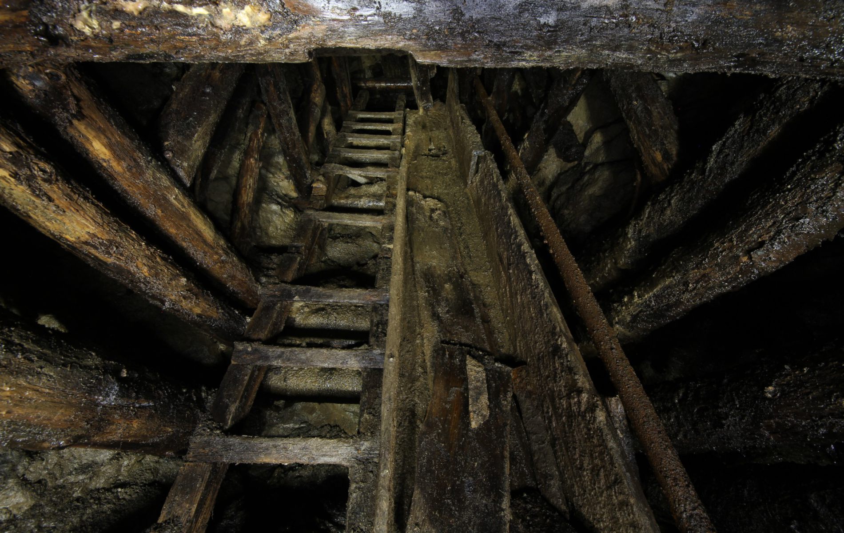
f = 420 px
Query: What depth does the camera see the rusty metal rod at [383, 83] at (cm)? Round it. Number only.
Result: 342
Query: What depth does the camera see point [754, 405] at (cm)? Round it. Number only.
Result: 110
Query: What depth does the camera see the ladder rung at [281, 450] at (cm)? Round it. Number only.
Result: 110
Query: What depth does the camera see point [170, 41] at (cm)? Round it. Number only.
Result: 77
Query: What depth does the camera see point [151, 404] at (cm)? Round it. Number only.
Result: 115
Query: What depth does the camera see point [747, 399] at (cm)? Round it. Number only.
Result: 112
